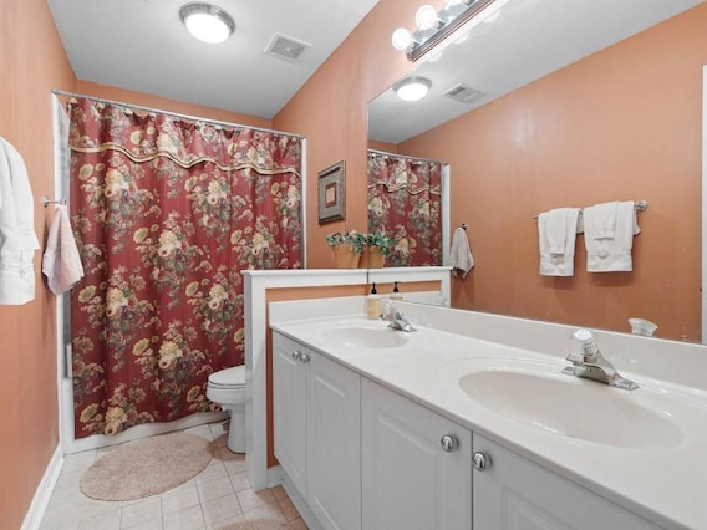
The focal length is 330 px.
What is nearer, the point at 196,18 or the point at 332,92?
the point at 196,18

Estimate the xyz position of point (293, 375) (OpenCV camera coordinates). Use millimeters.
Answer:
(-260, 470, 1406)

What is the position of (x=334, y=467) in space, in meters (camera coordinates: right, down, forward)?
(-0.07, 0.68, 1.11)

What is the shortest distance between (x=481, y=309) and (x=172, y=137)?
2.09 metres

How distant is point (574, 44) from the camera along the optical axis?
1.03 metres

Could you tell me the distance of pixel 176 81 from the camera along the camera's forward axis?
254 centimetres

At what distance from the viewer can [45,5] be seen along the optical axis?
1.72m

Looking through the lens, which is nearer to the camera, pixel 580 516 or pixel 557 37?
pixel 580 516

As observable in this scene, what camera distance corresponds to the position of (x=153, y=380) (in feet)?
6.80

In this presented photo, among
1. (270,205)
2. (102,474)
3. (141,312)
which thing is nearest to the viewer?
(102,474)

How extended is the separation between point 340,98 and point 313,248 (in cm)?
105

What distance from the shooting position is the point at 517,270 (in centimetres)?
123

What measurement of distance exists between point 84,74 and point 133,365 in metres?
2.19

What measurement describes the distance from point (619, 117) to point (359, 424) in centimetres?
114

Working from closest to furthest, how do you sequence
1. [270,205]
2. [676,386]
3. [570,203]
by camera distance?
[676,386] → [570,203] → [270,205]

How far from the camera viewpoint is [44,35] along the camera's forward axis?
1.69 meters

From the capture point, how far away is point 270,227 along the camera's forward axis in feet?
7.93

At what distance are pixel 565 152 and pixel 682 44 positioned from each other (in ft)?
1.07

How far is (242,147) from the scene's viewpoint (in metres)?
2.32

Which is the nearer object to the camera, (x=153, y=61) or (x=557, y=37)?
(x=557, y=37)

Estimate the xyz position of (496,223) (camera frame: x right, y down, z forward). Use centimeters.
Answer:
(55, -16, 131)

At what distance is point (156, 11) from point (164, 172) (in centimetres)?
88

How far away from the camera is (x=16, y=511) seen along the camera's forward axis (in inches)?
47.4
